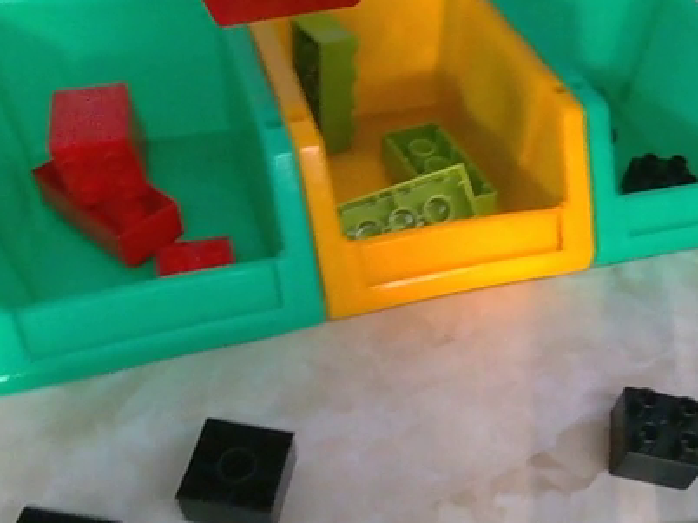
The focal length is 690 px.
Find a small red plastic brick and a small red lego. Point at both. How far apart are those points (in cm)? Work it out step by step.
Small red plastic brick: pixel (198, 254), depth ≈ 28.8 cm
Small red lego: pixel (94, 136), depth ≈ 27.7 cm
Difference across the image ≈ 6.1 cm
Depth difference = 28.8 - 27.7 = 1.1 cm
Total distance = sqrt(difference across the image^2 + depth difference^2) = sqrt(6.1^2 + 1.1^2) = 6.2 cm
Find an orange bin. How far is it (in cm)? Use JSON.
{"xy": [441, 61], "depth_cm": 38.4}
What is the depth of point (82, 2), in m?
0.304
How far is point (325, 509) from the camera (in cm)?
25.0
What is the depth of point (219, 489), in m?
0.225
